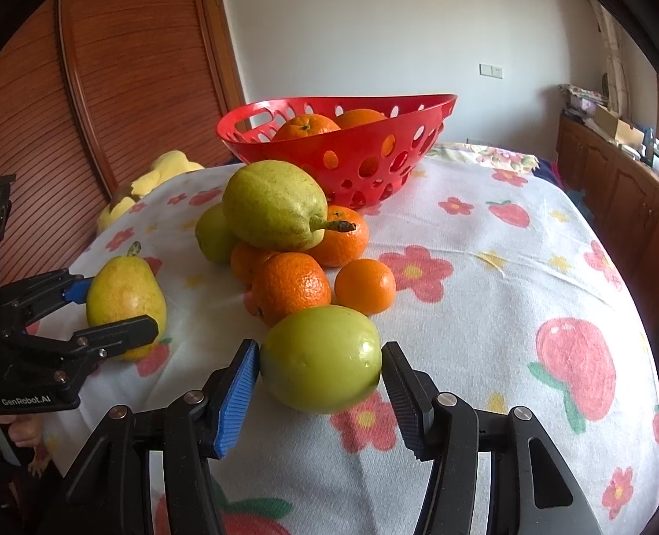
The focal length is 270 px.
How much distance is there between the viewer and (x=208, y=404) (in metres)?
0.071

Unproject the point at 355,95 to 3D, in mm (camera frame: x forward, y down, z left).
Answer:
(1722, -1286, -200)

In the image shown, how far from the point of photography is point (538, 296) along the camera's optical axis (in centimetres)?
15.1

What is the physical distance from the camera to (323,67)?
63.74 inches

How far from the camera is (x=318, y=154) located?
0.574 feet

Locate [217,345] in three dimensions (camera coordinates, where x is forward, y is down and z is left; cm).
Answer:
(15.7, 4.9, 7.1)

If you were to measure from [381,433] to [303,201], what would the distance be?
4.87 inches

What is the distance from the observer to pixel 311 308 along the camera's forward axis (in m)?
0.114

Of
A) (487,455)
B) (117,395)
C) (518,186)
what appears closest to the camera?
(487,455)

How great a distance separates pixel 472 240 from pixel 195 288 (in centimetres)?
23.1

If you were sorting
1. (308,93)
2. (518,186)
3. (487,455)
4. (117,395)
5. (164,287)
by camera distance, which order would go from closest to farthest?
1. (487,455)
2. (117,395)
3. (164,287)
4. (518,186)
5. (308,93)

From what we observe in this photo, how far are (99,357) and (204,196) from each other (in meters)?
0.298

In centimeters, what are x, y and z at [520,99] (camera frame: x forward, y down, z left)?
(129.4, -121.0, -137.7)

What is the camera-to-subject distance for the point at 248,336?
161 millimetres

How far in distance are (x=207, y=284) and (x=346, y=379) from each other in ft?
0.500

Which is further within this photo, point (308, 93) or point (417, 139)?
point (308, 93)

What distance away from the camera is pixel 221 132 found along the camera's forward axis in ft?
0.715

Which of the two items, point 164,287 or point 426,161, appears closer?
point 164,287

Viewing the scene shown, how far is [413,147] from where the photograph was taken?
0.619 feet

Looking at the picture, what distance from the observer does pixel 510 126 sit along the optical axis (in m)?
1.471

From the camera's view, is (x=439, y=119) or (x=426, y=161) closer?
(x=439, y=119)

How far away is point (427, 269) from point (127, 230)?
398mm

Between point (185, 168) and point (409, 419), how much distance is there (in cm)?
80.3
